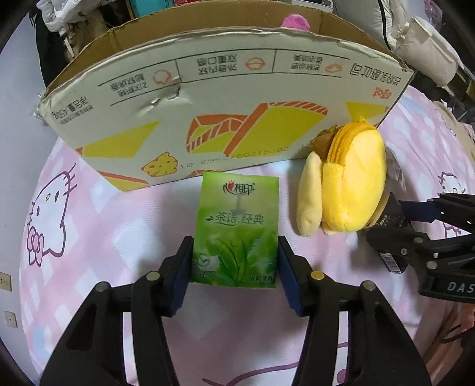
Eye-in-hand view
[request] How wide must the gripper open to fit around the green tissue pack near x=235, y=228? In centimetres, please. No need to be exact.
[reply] approx. 5 cm
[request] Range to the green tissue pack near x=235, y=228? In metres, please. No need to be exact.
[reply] approx. 0.11 m
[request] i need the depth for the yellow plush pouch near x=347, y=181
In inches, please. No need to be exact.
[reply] approx. 4 in
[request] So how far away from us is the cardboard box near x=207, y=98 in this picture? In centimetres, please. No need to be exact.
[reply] approx. 8 cm
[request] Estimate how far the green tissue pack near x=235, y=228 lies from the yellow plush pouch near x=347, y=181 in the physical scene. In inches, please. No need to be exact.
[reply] approx. 3 in
